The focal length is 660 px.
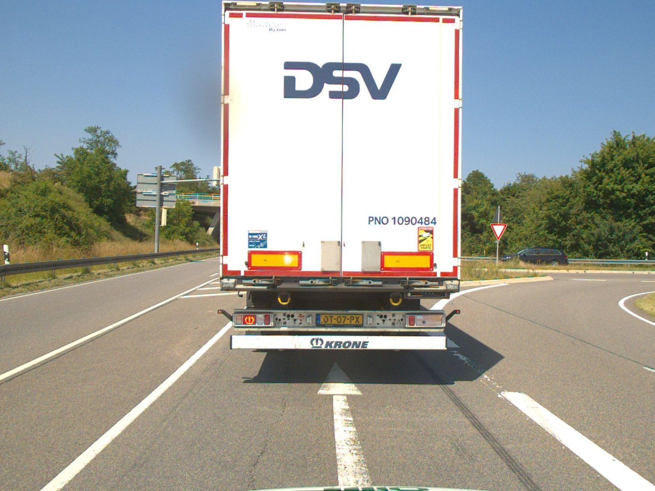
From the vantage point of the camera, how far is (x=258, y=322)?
717 centimetres

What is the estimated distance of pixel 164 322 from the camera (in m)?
12.5

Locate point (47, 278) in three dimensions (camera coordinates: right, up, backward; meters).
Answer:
(-9.72, -1.08, -23.17)

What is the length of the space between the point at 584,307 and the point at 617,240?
120 ft

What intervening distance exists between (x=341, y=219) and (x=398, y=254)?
0.72 meters

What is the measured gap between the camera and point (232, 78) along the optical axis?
707 cm

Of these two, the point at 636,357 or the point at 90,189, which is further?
the point at 90,189

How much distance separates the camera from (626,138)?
52758mm

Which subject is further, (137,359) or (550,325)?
(550,325)

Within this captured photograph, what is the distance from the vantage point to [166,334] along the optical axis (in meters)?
11.1

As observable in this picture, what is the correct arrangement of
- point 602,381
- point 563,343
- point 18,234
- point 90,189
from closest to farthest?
point 602,381, point 563,343, point 18,234, point 90,189

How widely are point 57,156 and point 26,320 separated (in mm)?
67547

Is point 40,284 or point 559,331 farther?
point 40,284

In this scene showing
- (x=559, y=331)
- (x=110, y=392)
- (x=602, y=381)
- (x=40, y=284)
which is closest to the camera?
(x=110, y=392)

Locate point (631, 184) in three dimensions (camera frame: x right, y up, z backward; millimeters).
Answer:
(23213, 4431, -49917)

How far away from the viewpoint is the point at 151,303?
53.6 feet

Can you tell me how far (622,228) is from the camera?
5050 centimetres

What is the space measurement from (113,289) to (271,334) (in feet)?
44.5

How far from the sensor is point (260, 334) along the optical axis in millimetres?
9432

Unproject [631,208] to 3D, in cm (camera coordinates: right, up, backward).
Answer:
(2409, 284, -5200)

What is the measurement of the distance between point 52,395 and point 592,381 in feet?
19.3

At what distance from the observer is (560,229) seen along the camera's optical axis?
5519 cm

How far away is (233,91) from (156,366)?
11.2ft
